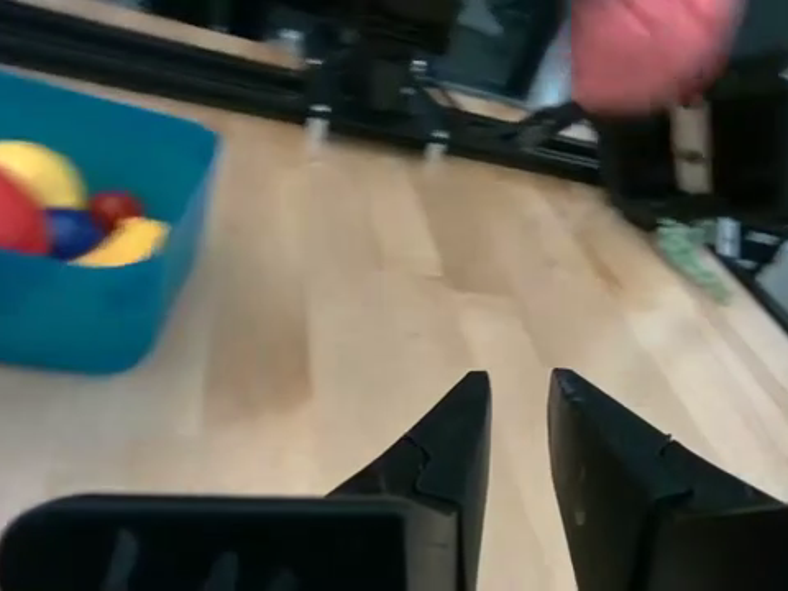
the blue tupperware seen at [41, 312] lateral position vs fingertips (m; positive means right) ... -0.166
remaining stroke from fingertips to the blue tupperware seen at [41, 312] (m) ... 0.081
